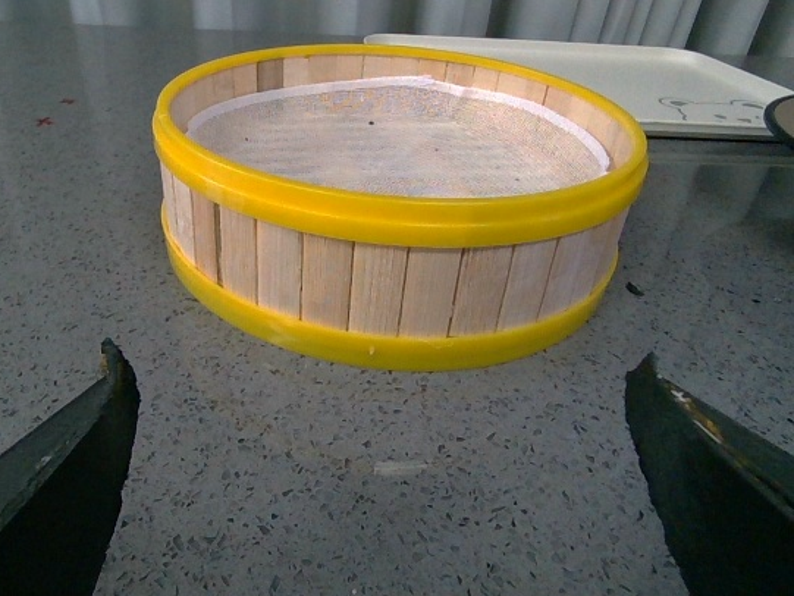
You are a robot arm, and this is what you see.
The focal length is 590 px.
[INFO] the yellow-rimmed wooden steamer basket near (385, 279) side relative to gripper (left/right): right
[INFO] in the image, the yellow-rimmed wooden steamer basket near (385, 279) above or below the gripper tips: above
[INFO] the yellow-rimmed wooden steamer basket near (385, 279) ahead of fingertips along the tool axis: 3.4 in
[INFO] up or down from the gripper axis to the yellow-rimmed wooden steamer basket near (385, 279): down
